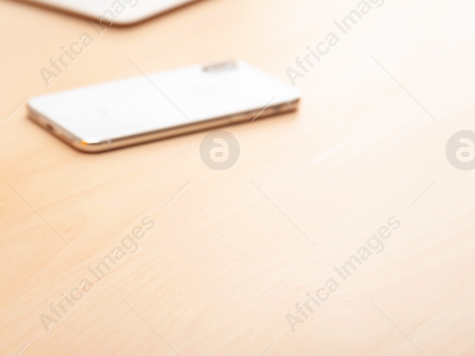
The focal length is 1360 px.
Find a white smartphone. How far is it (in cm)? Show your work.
Pixel: (160, 105)
Edge pixels: (34, 121), (294, 90)
Size in pixels = √((294 − 34)² + (121 − 90)²) = 262 px
Physical size ≈ 13.8 cm
Distance from the camera = focal length × physical size / size in pixels = 1360 × 13.8 / 262 = 71.6 cm
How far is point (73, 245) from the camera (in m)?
0.63
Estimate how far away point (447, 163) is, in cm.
69.1
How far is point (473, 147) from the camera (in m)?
0.70
